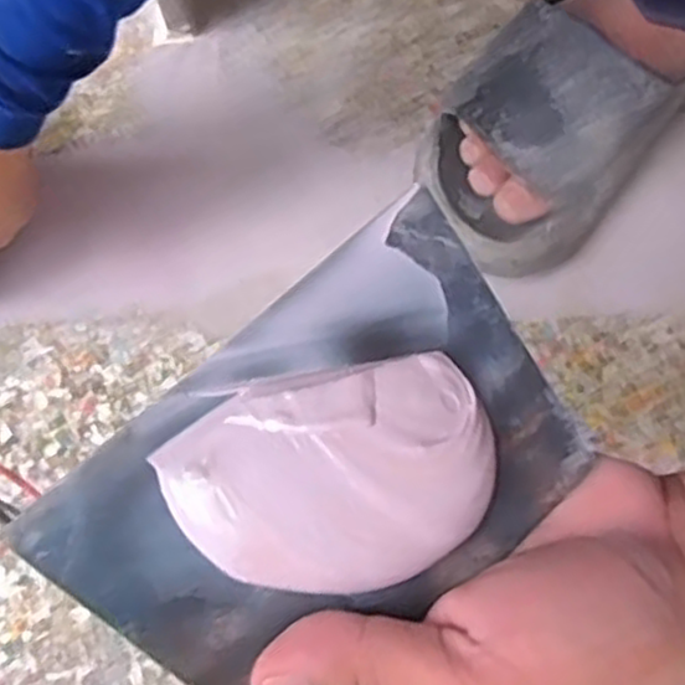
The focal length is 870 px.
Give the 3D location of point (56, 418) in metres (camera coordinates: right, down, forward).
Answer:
(-0.162, 0.043, 0.504)

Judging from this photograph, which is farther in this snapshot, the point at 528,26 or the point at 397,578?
the point at 528,26

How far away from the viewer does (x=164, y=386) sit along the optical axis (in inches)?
19.98

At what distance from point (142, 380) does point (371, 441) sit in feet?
0.982

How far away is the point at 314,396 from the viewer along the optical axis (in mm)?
240

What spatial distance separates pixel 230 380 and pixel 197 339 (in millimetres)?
275

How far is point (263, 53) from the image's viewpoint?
1.822 ft

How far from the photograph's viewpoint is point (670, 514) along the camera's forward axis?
0.807 ft

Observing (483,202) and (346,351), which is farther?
(483,202)

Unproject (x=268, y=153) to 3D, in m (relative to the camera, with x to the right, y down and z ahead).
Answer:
(-0.046, -0.119, 0.537)

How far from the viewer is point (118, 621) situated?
236mm

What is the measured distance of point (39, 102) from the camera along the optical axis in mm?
367

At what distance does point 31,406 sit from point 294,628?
323 millimetres

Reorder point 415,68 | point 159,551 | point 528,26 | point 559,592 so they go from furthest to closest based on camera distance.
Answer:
point 415,68 → point 528,26 → point 159,551 → point 559,592

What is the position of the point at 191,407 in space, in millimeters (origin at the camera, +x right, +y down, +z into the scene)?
(-42, 18, 244)

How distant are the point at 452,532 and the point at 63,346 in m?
0.337

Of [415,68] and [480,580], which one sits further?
[415,68]

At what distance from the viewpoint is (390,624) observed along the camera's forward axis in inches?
8.93

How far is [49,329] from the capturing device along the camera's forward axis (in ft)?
1.688

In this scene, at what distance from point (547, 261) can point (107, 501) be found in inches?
13.22

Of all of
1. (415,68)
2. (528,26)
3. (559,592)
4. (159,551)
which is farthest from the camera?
(415,68)

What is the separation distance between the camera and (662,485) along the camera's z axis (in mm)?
253

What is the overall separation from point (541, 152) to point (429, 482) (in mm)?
298
